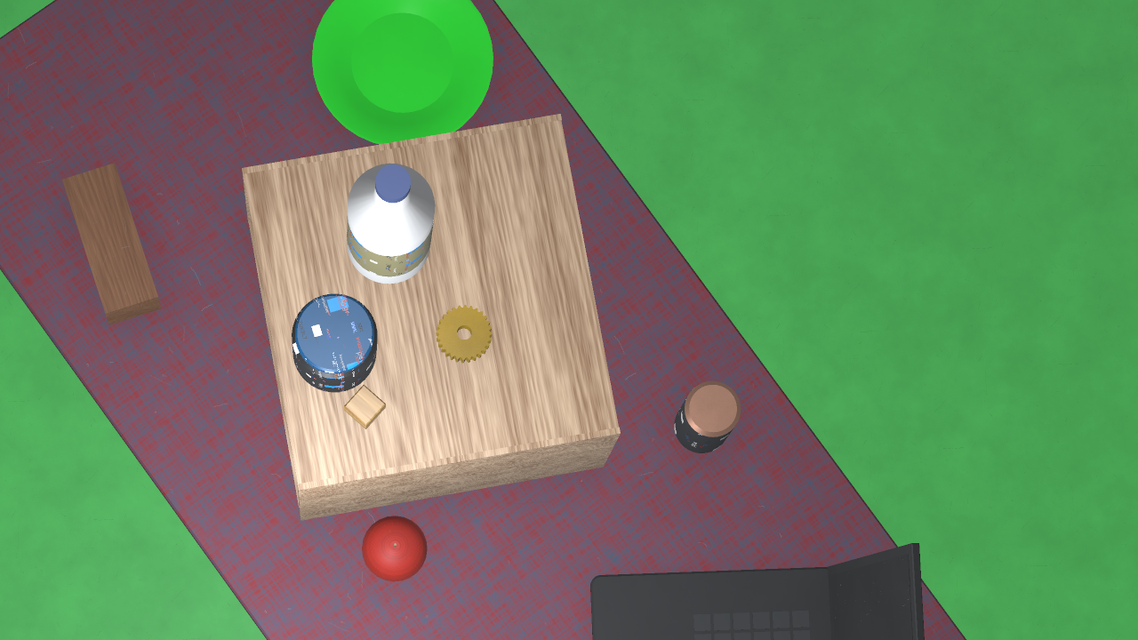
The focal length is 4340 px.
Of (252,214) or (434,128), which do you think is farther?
(434,128)

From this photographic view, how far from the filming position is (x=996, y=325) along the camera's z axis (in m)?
4.960

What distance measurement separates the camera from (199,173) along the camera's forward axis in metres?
4.210

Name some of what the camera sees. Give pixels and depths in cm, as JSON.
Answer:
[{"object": "jar", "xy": [334, 342], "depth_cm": 381.4}, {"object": "bottle", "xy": [389, 223], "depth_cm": 372.5}]

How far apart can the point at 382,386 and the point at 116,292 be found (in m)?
0.331

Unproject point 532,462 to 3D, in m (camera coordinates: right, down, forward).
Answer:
(-0.034, 0.133, 4.037)

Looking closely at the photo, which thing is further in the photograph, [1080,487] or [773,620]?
[1080,487]

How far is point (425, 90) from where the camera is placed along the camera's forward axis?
13.879 ft

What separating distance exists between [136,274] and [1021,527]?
125.9cm

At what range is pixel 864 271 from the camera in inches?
195.33

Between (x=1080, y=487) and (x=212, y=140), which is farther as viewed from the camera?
(x=1080, y=487)

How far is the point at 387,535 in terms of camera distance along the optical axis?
4.110m

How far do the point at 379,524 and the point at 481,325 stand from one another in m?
0.293

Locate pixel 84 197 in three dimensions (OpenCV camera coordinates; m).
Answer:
(-0.460, -0.116, 4.127)

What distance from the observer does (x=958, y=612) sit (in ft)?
16.101

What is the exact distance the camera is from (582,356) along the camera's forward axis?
155.22 inches

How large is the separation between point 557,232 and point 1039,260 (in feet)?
3.788

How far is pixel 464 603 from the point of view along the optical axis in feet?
13.649
